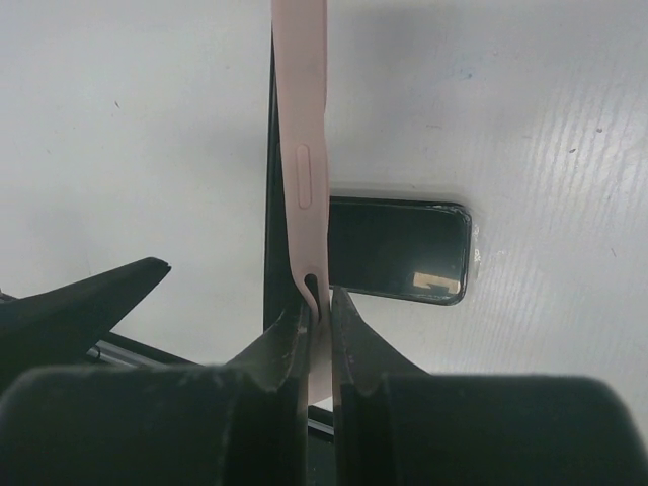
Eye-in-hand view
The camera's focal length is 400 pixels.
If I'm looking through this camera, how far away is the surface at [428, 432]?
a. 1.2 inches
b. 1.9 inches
a.
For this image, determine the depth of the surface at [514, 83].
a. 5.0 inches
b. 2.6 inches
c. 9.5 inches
c.
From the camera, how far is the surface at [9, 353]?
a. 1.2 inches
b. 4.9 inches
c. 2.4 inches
b.
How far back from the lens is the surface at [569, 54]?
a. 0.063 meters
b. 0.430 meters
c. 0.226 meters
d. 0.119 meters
c.
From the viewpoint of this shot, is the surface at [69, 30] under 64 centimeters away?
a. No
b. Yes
b.
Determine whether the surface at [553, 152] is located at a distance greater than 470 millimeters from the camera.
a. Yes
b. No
b.
